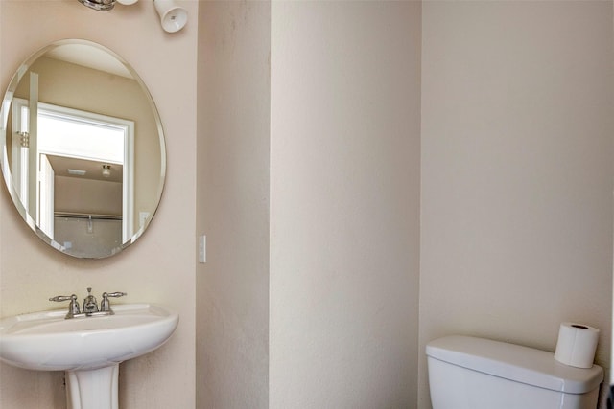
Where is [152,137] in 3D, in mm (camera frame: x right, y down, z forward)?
(-650, -282, 1630)

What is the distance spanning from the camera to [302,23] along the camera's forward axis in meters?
1.24

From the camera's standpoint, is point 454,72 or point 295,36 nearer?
point 295,36

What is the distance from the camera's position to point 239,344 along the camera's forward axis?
130 cm

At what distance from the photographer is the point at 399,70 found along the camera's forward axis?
5.10 feet

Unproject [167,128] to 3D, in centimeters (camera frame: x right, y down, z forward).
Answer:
(-60, -33, 168)

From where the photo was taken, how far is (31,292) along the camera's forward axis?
137 centimetres

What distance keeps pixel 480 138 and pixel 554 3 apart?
0.48 meters

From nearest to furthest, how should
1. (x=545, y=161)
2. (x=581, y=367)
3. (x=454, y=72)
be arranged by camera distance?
1. (x=581, y=367)
2. (x=545, y=161)
3. (x=454, y=72)

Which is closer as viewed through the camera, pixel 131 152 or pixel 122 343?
pixel 122 343

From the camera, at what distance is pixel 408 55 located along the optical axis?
1597mm

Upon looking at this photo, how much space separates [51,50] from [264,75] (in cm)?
85

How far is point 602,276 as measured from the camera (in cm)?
115

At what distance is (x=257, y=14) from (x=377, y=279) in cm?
99

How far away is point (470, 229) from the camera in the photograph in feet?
4.78

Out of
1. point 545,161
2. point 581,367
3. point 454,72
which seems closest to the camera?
point 581,367

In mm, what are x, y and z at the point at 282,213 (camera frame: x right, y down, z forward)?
(-74, 26, 1175)

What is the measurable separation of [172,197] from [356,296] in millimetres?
893

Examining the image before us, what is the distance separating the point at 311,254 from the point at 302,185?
222 mm

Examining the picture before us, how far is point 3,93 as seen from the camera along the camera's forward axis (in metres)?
1.35

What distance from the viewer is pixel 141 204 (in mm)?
1593

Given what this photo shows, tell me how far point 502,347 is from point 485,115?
31.9 inches

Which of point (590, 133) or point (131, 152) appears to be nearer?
point (590, 133)
